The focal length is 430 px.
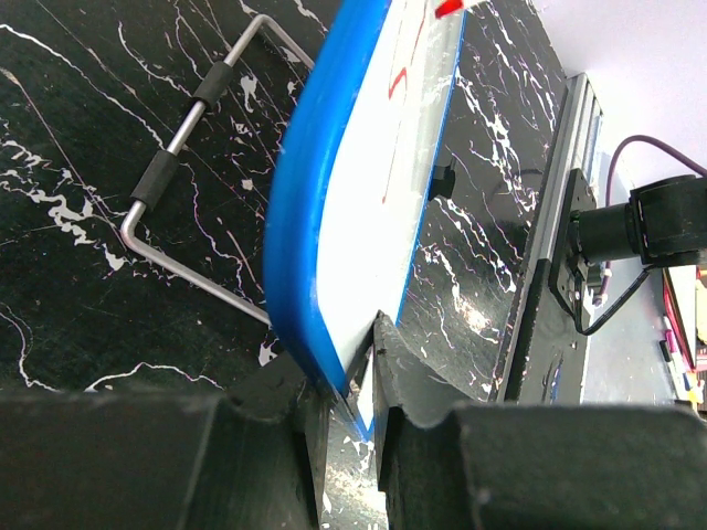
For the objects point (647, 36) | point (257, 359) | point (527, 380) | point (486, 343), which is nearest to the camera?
point (257, 359)

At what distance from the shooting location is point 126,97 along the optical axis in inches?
7.40

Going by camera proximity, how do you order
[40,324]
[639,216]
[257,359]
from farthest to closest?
[639,216] > [257,359] > [40,324]

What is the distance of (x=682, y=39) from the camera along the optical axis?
1.908 feet

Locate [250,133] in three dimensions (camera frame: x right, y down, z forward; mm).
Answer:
(-56, -73, 230)

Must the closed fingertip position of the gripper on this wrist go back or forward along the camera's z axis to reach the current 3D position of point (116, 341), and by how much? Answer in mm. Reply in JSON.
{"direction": "forward", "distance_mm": 23}

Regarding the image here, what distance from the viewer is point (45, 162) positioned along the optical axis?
0.538 feet

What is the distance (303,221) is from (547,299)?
445 mm

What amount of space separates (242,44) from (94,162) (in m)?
0.106

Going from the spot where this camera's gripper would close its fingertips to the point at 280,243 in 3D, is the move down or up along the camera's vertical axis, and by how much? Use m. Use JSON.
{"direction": "up", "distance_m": 0.022}

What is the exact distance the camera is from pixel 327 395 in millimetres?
100

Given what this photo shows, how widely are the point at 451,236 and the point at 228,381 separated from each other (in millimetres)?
214

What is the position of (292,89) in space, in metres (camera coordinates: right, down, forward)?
(-0.037, -0.106, 0.254)

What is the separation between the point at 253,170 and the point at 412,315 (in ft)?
0.477

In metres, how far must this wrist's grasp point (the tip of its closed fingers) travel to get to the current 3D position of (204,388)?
0.087

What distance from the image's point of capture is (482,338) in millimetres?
359

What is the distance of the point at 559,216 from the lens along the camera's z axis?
492 mm

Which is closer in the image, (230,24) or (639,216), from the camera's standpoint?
(230,24)

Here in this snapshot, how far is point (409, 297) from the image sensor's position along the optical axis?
30.1 centimetres

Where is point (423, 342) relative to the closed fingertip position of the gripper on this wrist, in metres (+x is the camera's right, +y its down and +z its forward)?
(0.050, 0.033, 0.156)

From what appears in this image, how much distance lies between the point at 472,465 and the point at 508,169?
17.40 inches

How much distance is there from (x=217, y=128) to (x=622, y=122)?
0.726m

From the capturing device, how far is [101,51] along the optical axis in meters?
0.183

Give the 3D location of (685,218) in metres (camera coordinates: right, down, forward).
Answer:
(0.316, -0.049, 0.407)

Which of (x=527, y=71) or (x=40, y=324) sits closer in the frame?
(x=40, y=324)

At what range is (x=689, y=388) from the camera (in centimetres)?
81.8
